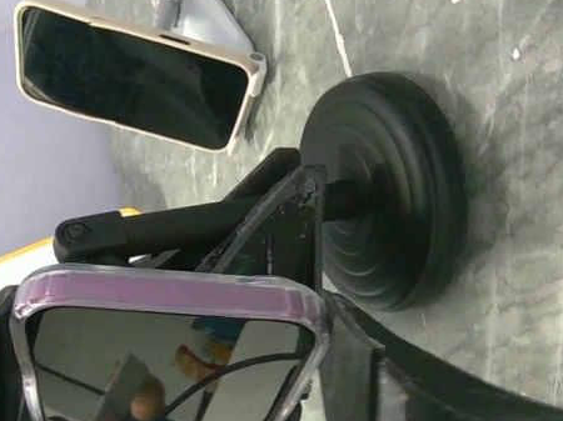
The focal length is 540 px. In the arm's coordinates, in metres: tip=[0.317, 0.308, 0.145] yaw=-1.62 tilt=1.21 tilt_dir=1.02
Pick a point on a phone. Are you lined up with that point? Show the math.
Phone: pixel (153, 81)
Where the gripper would land if lowered straight down: (532, 234)
Offset right in the image ≈ -0.219 m
Offset up in the image ≈ 0.033 m
Image right, in the arm's axes = (cos(yaw), sin(yaw)) = (cos(-1.62), sin(-1.62)) = (-0.049, -0.999)
Image up, in the arm's axes = (-sin(yaw), cos(yaw)) = (0.999, -0.049)
Move = offset right · image right + offset up · image up = -0.219 · (-0.049, -0.999) + 0.033 · (0.999, -0.049) = (0.044, 0.217) m
Target = tip + move = (0.317, 0.308) + (0.044, 0.217) = (0.361, 0.525) m
Distance to move = √(0.044² + 0.217²) = 0.221 m
Lined up (within 0.02 m)? 0.221 ≥ 0.02, so no
